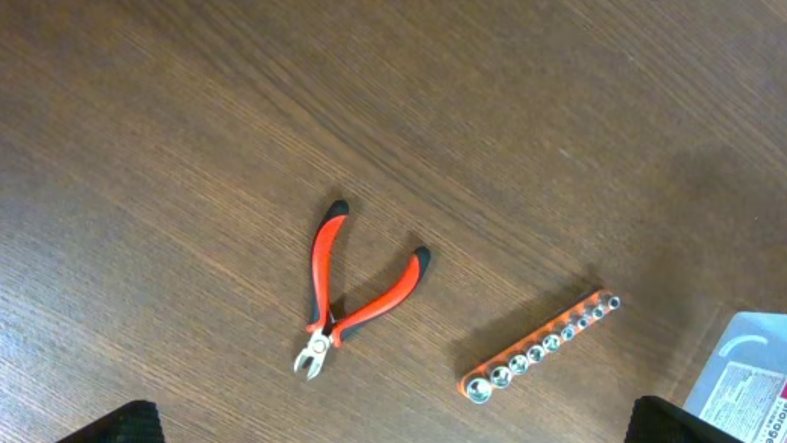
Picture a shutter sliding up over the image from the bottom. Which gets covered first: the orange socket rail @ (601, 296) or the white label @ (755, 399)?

the white label

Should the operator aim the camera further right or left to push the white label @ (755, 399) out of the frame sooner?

left

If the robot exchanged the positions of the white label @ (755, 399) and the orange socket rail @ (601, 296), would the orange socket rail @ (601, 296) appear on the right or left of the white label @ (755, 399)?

right

